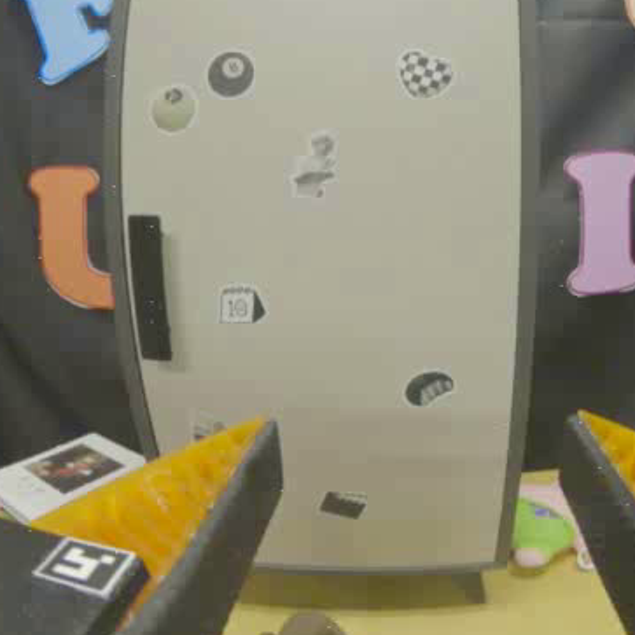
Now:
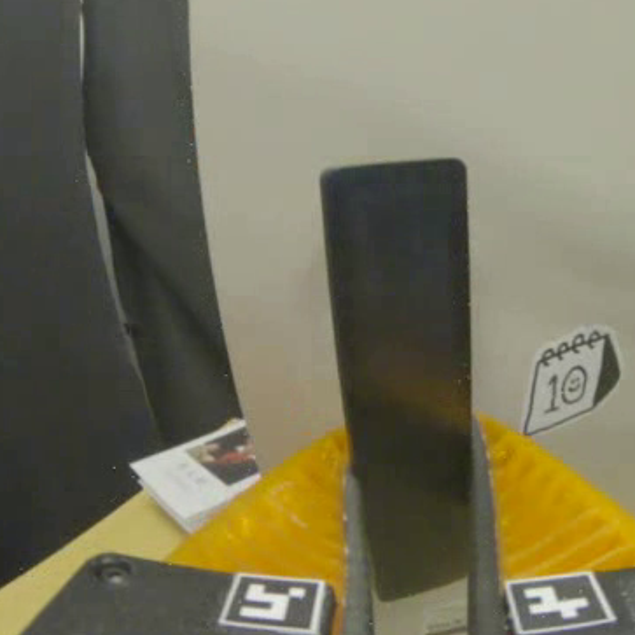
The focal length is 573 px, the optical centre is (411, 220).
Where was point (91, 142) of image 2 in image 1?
out of view
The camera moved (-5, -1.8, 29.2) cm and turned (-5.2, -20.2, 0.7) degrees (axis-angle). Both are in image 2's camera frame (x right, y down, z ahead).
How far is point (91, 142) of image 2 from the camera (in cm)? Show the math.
Match in image 1: out of view, so can't triangulate
Estimated depth ≈ 83.8 cm
